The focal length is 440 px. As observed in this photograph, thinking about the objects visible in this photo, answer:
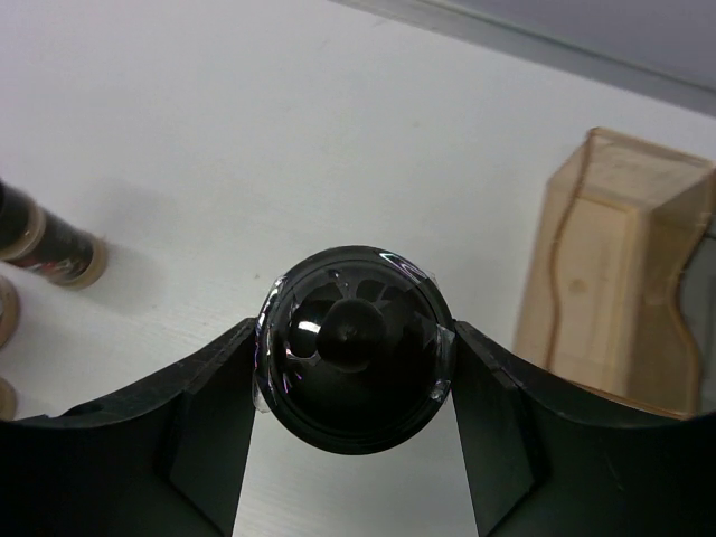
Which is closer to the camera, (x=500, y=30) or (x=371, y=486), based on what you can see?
(x=371, y=486)

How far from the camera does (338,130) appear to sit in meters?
0.332

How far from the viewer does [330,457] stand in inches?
10.68

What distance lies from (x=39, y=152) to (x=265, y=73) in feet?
0.572

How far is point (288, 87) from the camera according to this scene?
340mm

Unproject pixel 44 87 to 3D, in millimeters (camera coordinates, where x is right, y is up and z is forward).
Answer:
(-234, 135, 328)

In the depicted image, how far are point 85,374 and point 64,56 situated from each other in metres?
0.244

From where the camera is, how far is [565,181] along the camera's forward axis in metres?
0.309

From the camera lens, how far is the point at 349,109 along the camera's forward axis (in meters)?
0.338

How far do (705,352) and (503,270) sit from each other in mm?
148

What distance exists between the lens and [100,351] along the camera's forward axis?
0.280 m

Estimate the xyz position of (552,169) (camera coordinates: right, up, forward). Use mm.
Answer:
(151, 74, 334)

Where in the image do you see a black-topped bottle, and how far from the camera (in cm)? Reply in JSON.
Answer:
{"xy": [354, 350], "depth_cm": 11.6}

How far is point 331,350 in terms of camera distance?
0.117 m

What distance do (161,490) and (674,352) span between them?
284mm

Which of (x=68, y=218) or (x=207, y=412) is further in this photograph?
(x=68, y=218)

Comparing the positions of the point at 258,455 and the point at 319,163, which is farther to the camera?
the point at 319,163

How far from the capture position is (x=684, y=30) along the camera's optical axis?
0.339m
